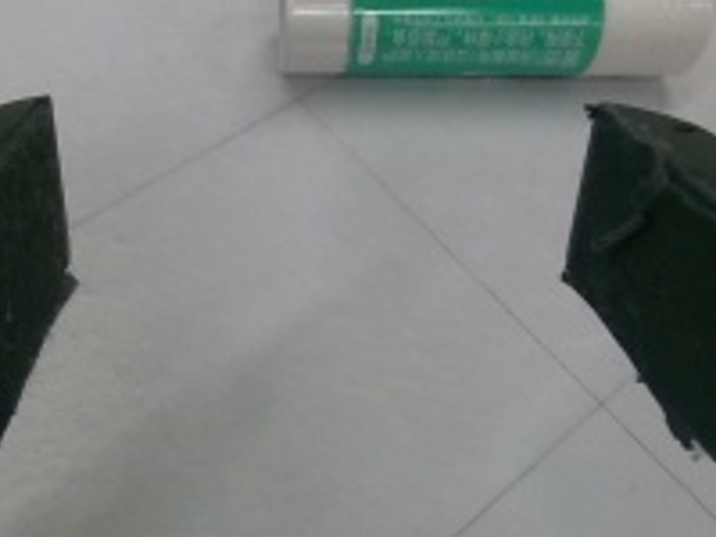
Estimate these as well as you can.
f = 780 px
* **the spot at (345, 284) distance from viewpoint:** 6.3 inches
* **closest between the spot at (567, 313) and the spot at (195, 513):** the spot at (195, 513)
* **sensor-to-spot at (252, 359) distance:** 5.9 inches
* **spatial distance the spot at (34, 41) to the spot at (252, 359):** 3.9 inches
